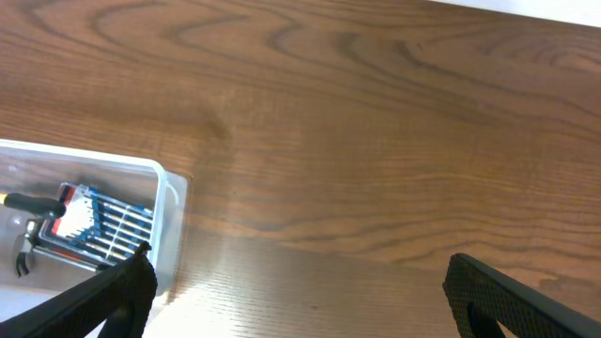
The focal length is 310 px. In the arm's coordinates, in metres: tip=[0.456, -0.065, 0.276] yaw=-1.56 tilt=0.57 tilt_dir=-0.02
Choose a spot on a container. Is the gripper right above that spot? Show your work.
Container: pixel (38, 165)
Where the gripper would land: (295, 227)
Error right in the picture ≈ -0.326 m
Error up in the picture ≈ 0.077 m
Picture right, in the arm's axes = (cos(yaw), sin(yaw)) = (cos(-1.56), sin(-1.56)) = (0.011, -1.000)
Picture up, in the arm's axes = (-sin(yaw), cos(yaw)) = (1.000, 0.011)
Move = error right · picture right + error up · picture up = -0.326 · (0.011, -1.000) + 0.077 · (1.000, 0.011) = (0.073, 0.327) m
Target = tip + move = (0.456, -0.065) + (0.073, 0.327) = (0.529, 0.262) m
Length of the move = √(0.073² + 0.327²) = 0.335 m
Lined up (within 0.02 m)? 0.335 ≥ 0.02, so no
